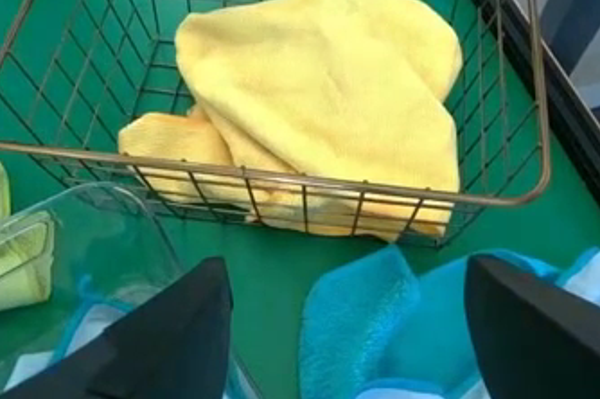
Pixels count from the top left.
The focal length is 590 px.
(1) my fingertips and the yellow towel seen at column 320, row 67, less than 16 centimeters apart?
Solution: nope
